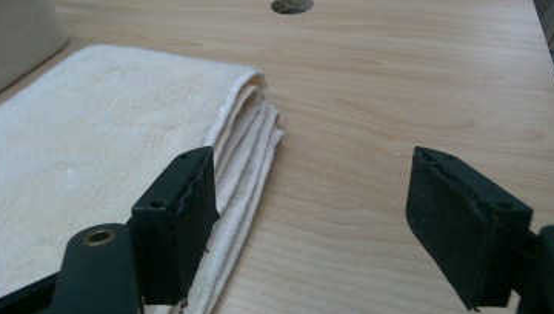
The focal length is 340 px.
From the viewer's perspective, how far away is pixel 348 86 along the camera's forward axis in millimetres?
269

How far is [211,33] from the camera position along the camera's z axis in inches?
13.74

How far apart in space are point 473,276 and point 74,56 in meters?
0.273

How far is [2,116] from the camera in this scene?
7.93 inches

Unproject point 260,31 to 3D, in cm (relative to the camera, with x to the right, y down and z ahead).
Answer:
(-1.7, -13.0, 34.1)

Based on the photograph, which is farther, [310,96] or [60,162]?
[310,96]

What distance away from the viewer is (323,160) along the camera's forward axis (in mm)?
221

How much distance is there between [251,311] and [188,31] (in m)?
0.297

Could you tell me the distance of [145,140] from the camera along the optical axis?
18.7 centimetres

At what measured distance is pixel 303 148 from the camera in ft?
0.752

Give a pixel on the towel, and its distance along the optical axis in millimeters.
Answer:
(96, 131), 190 millimeters

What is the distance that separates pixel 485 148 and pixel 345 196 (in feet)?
0.327

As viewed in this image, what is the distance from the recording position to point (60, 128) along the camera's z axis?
0.192 meters

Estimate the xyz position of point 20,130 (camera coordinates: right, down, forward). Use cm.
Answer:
(-14.7, -1.6, 19.3)

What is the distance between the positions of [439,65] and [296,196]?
0.581ft

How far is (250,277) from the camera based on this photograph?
17.4 centimetres

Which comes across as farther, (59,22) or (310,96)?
(59,22)

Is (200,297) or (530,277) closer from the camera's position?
(530,277)
